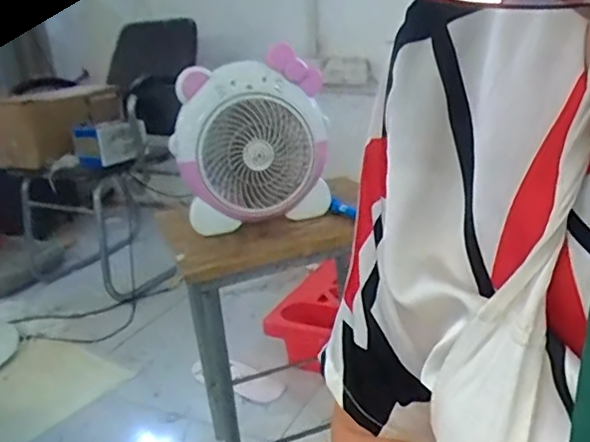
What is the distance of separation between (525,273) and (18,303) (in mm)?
2090

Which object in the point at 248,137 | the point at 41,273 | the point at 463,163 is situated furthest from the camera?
the point at 41,273

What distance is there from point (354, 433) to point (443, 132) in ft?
0.71

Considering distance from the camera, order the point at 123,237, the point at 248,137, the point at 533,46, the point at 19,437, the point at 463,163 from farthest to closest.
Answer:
1. the point at 123,237
2. the point at 19,437
3. the point at 248,137
4. the point at 463,163
5. the point at 533,46

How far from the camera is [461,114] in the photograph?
250mm

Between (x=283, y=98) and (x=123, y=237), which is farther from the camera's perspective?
(x=123, y=237)

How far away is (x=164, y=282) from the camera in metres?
2.03

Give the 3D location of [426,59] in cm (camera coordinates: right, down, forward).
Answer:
(5.6, -6.9, 25.3)

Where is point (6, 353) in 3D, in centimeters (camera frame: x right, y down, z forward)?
(-86.5, 39.9, 178.9)

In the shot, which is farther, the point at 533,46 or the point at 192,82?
the point at 192,82

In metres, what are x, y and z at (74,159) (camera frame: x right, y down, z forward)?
(-0.701, -0.195, 1.895)

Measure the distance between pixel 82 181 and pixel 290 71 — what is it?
1356mm

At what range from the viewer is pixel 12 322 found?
6.319 ft

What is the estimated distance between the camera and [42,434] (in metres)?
1.32

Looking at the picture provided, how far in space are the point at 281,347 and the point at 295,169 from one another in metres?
0.64

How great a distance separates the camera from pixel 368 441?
377 mm

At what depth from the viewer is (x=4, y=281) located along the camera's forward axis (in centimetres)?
212.0

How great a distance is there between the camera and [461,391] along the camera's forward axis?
24.1 cm

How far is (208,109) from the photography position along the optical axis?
3.168ft

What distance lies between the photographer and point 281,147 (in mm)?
981

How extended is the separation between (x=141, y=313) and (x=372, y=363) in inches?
61.85

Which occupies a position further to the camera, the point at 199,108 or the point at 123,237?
the point at 123,237

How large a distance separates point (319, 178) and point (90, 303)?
1.20 meters
